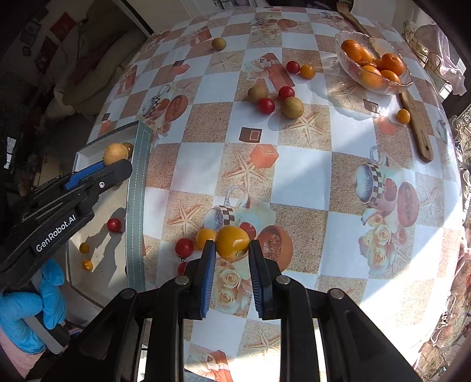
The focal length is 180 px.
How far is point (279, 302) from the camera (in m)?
0.07
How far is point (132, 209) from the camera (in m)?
0.21
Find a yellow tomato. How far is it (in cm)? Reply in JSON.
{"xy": [205, 234], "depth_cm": 18.1}
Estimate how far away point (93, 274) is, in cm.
24.8
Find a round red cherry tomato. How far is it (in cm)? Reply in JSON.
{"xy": [184, 247], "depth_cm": 18.7}
